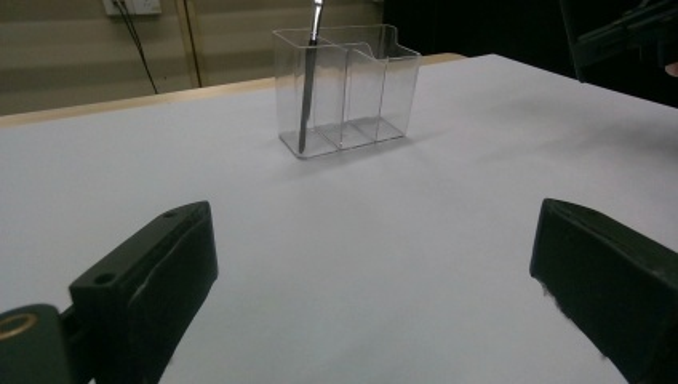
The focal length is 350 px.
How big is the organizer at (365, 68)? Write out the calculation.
Real size: about 13.2 cm
Edges: (277, 94), (415, 87)
Size in pixels = sqrt((415 - 277)^2 + (94 - 87)^2) = 138 px
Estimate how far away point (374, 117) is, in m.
0.334
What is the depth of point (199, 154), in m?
0.321
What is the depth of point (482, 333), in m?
0.188
